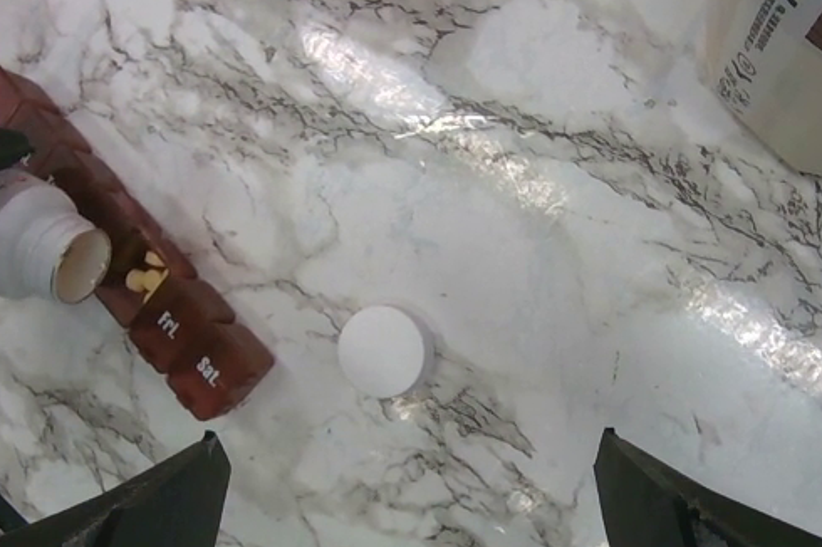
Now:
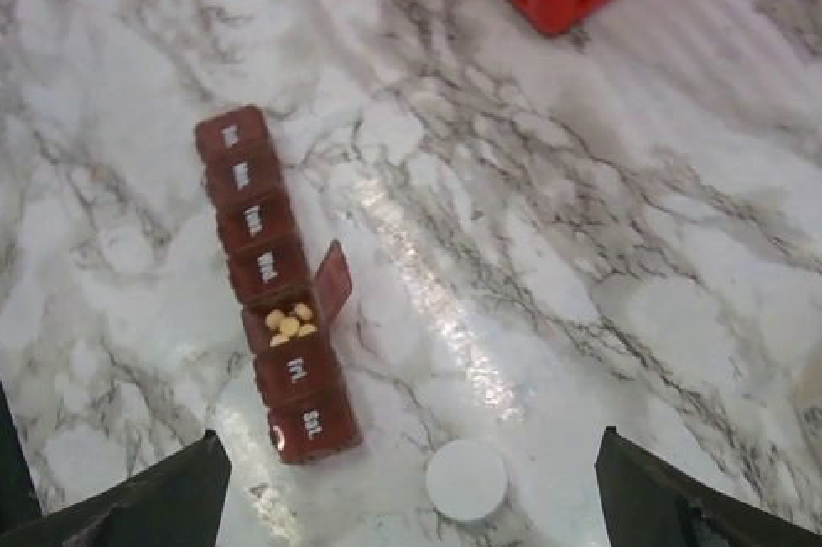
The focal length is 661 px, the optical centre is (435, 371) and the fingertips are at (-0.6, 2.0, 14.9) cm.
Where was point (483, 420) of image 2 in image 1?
[378, 278]
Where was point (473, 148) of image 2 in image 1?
out of view
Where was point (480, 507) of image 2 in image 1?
[409, 373]
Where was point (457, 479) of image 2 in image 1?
[373, 355]
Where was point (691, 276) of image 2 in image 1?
out of view
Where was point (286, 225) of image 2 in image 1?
[90, 180]
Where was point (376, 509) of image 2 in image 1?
[319, 419]
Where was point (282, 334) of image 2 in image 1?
[149, 292]
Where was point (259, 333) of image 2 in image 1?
[123, 302]
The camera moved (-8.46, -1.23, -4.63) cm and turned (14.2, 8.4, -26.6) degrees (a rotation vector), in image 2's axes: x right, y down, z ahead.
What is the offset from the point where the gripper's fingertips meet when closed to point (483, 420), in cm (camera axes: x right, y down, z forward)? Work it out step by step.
In image 1: (378, 278)
Lens distortion: small
With the camera's turn undone = (378, 278) rotated by (-14.2, -8.4, 26.6) degrees = (293, 399)
Shift in x = 293 - 483 = -190 px
Pixels from centre = 293 - 435 = -142 px
Depth = (focal length * move right - pixels from centre * move ahead) / shift = (661 * (-8.46) - (-142) * (-4.63)) / (-190) = (-5592.06 - 657.46) / (-190) = -6249.52 / (-190) = 32.9 cm
Right of the camera = (x - centre x) * depth / focal length = (483 - 435) * 32.9 / 661 = 2.4 cm
Down from the camera = (y - centre y) * depth / focal length = (420 - 371) * 32.9 / 661 = 2.4 cm
From the fingertips = (right, down, depth) - fingertips = (2.4, 2.4, 32.9) - (-0.6, 2.0, 14.9) = (3.0, 0.4, 18.0) cm
Would closing now pinch that exact spot? no
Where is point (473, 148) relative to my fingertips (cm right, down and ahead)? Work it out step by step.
In image 1: out of view, so can't triangulate
Depth ≈ 36.6 cm
Right of the camera = (x - centre x) * depth / focal length = (473 - 435) * 36.6 / 661 = 2.1 cm
Down from the camera = (y - centre y) * depth / focal length = (148 - 371) * 36.6 / 661 = -12.3 cm
From the fingertips = (right, down, depth) - fingertips = (2.1, -12.3, 36.6) - (-0.6, 2.0, 14.9) = (2.7, -14.3, 21.7) cm
Would closing now pinch that exact spot? no
